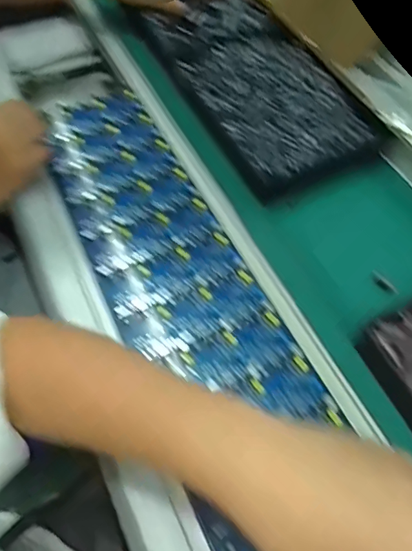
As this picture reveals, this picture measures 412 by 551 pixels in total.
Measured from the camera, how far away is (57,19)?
2.292ft

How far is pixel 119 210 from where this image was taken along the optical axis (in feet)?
1.482

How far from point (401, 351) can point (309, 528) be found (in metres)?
0.183

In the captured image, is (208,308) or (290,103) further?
(290,103)

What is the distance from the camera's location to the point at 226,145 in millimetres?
468

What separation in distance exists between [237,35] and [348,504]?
1.670ft

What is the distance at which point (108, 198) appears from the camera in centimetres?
45.8

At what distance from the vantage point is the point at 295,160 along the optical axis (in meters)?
0.456

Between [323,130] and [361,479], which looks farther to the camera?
[323,130]

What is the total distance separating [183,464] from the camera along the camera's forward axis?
237mm

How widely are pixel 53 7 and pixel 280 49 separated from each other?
383mm

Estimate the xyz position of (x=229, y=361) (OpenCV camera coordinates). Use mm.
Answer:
(20, 74, 378)

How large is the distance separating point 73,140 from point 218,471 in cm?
40.2

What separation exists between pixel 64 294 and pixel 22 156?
0.139 m

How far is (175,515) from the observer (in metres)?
0.313

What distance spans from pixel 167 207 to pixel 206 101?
5.22 inches

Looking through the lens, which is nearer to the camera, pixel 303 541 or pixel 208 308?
pixel 303 541

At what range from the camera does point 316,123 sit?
1.556 ft

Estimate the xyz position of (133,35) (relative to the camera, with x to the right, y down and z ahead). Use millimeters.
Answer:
(-89, -294, 536)

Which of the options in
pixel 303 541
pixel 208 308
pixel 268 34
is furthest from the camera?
pixel 268 34

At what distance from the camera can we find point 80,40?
0.736 m

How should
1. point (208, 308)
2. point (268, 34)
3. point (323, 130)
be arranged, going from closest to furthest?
point (208, 308) → point (323, 130) → point (268, 34)

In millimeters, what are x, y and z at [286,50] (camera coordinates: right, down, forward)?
(96, -269, 521)
